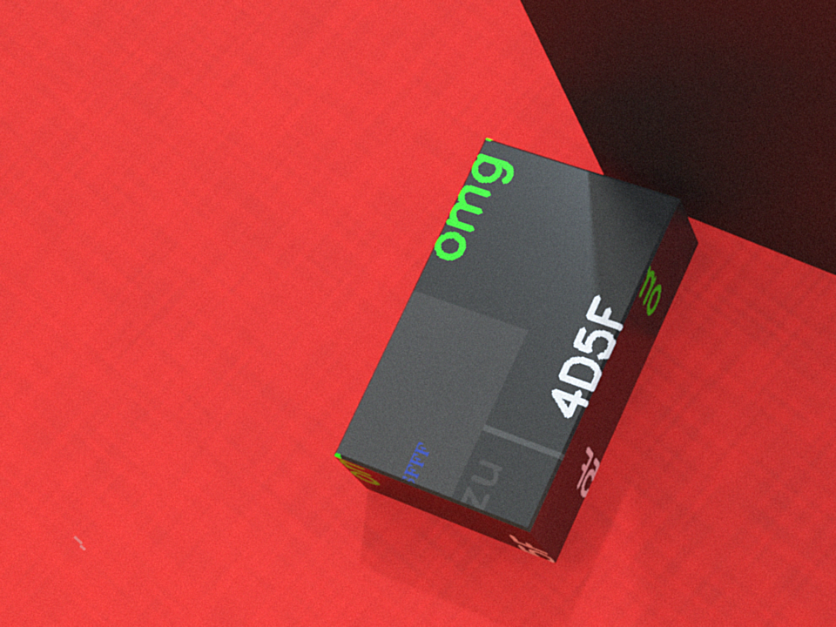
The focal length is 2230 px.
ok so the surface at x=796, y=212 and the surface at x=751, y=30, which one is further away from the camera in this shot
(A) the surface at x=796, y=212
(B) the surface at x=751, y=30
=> A
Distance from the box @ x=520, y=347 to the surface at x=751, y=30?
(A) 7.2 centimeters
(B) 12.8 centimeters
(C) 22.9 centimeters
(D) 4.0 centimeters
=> B
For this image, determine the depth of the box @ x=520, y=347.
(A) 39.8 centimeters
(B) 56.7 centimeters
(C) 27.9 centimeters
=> B
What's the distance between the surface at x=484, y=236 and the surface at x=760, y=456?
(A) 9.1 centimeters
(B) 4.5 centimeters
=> A
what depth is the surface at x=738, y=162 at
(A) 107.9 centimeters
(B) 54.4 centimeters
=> B
